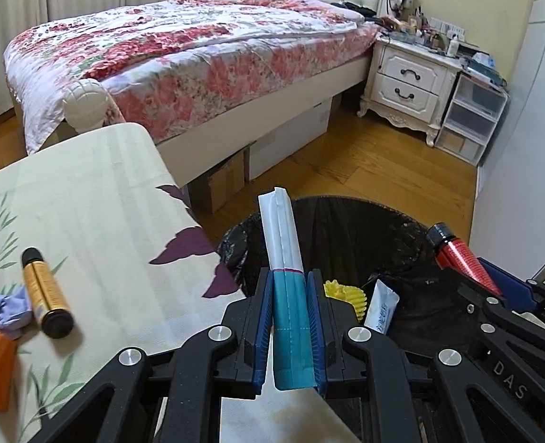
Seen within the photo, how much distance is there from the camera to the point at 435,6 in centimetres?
134.6

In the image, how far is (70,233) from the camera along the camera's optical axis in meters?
0.191

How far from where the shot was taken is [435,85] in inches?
53.33

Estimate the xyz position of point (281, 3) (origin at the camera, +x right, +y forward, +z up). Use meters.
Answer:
(0.032, 1.461, 1.359)

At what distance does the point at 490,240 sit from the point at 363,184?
63.4 cm

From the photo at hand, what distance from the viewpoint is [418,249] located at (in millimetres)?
319

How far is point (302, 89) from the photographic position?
109.9 centimetres

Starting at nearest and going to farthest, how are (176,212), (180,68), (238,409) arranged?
(238,409) → (176,212) → (180,68)

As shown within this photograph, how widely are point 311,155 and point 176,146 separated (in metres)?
0.823

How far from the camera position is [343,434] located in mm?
124

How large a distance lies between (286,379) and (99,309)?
0.127m

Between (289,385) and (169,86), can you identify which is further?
(169,86)

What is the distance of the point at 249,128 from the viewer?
959 mm

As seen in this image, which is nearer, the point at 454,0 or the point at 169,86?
the point at 169,86

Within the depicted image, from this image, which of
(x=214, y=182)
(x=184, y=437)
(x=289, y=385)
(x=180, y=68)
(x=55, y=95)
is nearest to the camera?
(x=184, y=437)

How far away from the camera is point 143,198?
227mm

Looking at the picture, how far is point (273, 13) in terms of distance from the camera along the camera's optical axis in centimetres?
113.0

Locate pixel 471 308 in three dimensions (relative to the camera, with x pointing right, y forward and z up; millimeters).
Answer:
(97, 116, -45)

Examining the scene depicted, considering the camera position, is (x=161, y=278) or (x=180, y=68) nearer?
(x=161, y=278)

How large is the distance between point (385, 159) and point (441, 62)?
0.666 m

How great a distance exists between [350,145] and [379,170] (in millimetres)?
242

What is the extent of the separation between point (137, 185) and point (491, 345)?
0.869 feet

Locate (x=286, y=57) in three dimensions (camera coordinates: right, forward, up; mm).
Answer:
(41, 891, 560)
